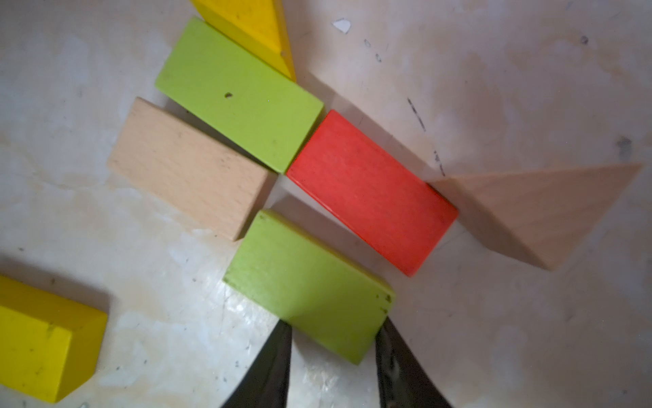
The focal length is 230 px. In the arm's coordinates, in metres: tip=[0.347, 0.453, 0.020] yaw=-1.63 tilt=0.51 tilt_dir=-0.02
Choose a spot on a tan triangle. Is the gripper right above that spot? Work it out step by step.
Tan triangle: at (544, 215)
Where the gripper would land: (328, 331)
Gap right in the picture ~ 0.065 m
Gap up in the picture ~ 0.046 m
Picture right, in the arm's axes = (cos(yaw), sin(yaw)) = (cos(-1.63), sin(-1.63)) = (-0.059, -0.998)
Picture up, in the arm's axes = (-sin(yaw), cos(yaw)) = (0.998, -0.059)
Move = gap right * picture right + gap up * picture up = 0.065 * (-0.059, -0.998) + 0.046 * (0.998, -0.059) = (0.042, -0.068) m
Target = tip + move = (0.347, 0.453) + (0.042, -0.068) = (0.389, 0.385) m
Length of the move = sqrt(0.042**2 + (-0.068)**2) = 0.080 m
Lined up (within 0.02 m)? 0.080 >= 0.02, so no
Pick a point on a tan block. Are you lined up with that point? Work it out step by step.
Tan block: at (191, 165)
Where the gripper would land: (328, 331)
Gap right in the picture ~ -0.055 m
Gap up in the picture ~ 0.063 m
Picture right, in the arm's axes = (cos(yaw), sin(yaw)) = (cos(-1.63), sin(-1.63)) = (-0.059, -0.998)
Picture up, in the arm's axes = (-sin(yaw), cos(yaw)) = (0.998, -0.059)
Move = gap right * picture right + gap up * picture up = -0.055 * (-0.059, -0.998) + 0.063 * (0.998, -0.059) = (0.066, 0.051) m
Target = tip + move = (0.347, 0.453) + (0.066, 0.051) = (0.413, 0.504) m
Length of the move = sqrt(0.066**2 + 0.051**2) = 0.083 m
Lined up (within 0.02 m)? 0.083 >= 0.02, so no
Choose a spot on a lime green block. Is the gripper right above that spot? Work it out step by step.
Lime green block: at (309, 286)
Where the gripper would land: (328, 331)
Gap right in the picture ~ -0.007 m
Gap up in the picture ~ 0.021 m
Picture right, in the arm's axes = (cos(yaw), sin(yaw)) = (cos(-1.63), sin(-1.63)) = (-0.059, -0.998)
Picture up, in the arm's axes = (-sin(yaw), cos(yaw)) = (0.998, -0.059)
Move = gap right * picture right + gap up * picture up = -0.007 * (-0.059, -0.998) + 0.021 * (0.998, -0.059) = (0.021, 0.006) m
Target = tip + move = (0.347, 0.453) + (0.021, 0.006) = (0.368, 0.459) m
Length of the move = sqrt(0.021**2 + 0.006**2) = 0.022 m
Lined up (within 0.02 m)? 0.022 >= 0.02, so no
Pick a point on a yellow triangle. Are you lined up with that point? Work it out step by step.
Yellow triangle: at (253, 24)
Where the gripper would land: (328, 331)
Gap right in the picture ~ -0.025 m
Gap up in the picture ~ 0.103 m
Picture right, in the arm's axes = (cos(yaw), sin(yaw)) = (cos(-1.63), sin(-1.63)) = (-0.059, -0.998)
Picture up, in the arm's axes = (-sin(yaw), cos(yaw)) = (0.998, -0.059)
Move = gap right * picture right + gap up * picture up = -0.025 * (-0.059, -0.998) + 0.103 * (0.998, -0.059) = (0.104, 0.019) m
Target = tip + move = (0.347, 0.453) + (0.104, 0.019) = (0.451, 0.472) m
Length of the move = sqrt(0.104**2 + 0.019**2) = 0.106 m
Lined up (within 0.02 m)? 0.106 >= 0.02, so no
